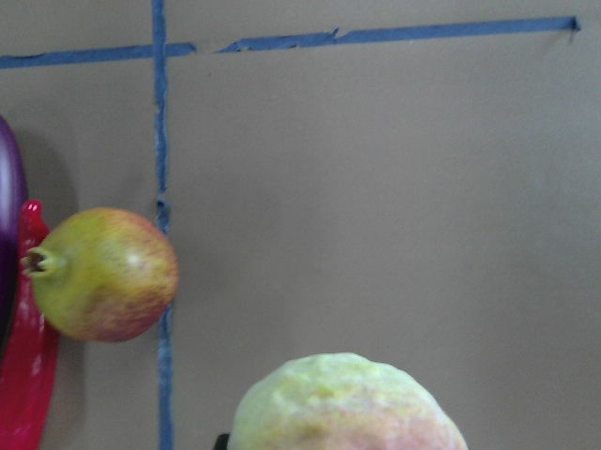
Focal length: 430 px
[request] From this vantage point, how far off is point x=577, y=343? Report lengths in millimetres. Roughly is fine. Answer in a sentence.
[reply] The estimated depth of point x=577, y=343 from the camera is 299mm.
[request] From this vantage point, how far off is point x=34, y=99? Report lengths in millimetres. Roughly is fine. Answer in a sentence.
[reply] The estimated depth of point x=34, y=99 from the camera is 317mm.
[request] From this vantage point, how far off is point x=91, y=238? Report lengths in millimetres. Roughly is fine. Answer in a sentence.
[reply] The estimated depth of point x=91, y=238 from the camera is 232mm.
[request] From this vantage point, how far off is point x=360, y=22? Report lengths in millimetres. Roughly is fine. Answer in a sentence.
[reply] The estimated depth of point x=360, y=22 from the camera is 321mm.
[request] From this vantage point, how far off is point x=313, y=419? Report lengths in millimetres. Roughly is fine. Answer in a sentence.
[reply] The estimated depth of point x=313, y=419 from the camera is 145mm.
[request] From this vantage point, how far off is point x=535, y=325? Report lengths in millimetres. Roughly is fine. Answer in a sentence.
[reply] The estimated depth of point x=535, y=325 from the camera is 300mm.
